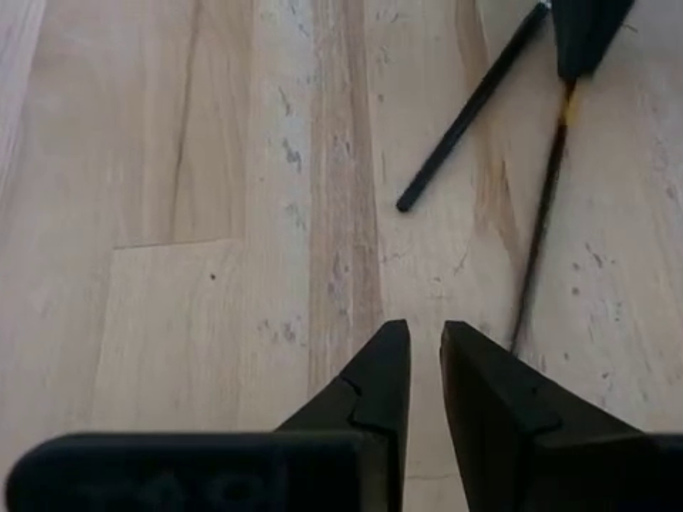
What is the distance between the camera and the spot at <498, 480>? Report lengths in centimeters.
6.6 centimeters
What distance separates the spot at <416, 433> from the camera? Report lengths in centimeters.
13.4 centimeters
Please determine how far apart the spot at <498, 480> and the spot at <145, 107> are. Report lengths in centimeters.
18.1 centimeters
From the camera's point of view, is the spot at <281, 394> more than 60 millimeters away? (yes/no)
yes
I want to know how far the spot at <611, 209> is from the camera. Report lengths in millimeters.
147 millimeters
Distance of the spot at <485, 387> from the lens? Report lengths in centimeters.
7.0 centimeters
